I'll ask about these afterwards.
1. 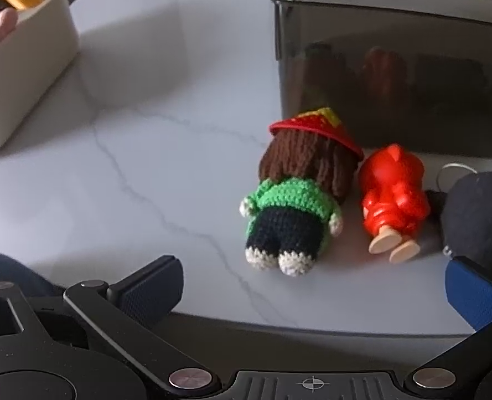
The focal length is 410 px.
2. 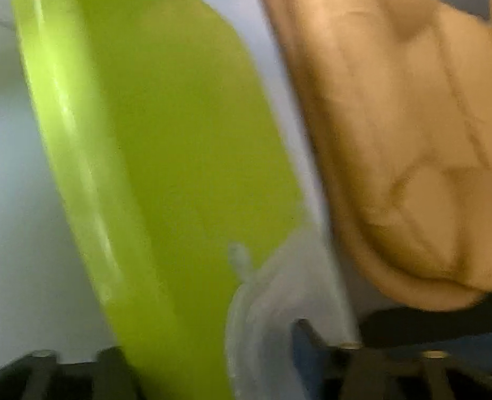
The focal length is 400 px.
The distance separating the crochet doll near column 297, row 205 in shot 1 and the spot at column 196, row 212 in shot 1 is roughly 9.6 centimetres.
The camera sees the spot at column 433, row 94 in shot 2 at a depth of 86.0 centimetres.
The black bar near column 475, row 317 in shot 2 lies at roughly 92.4 centimetres from the camera.
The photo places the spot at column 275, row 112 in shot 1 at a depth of 41.0 centimetres.
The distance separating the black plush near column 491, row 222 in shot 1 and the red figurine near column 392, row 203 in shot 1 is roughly 7.1 centimetres.
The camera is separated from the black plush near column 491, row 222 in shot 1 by 23.0 centimetres.
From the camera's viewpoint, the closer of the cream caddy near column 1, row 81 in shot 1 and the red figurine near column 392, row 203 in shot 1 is the red figurine.
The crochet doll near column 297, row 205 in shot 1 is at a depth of 28.1 centimetres.
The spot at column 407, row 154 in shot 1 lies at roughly 29.4 centimetres from the camera.
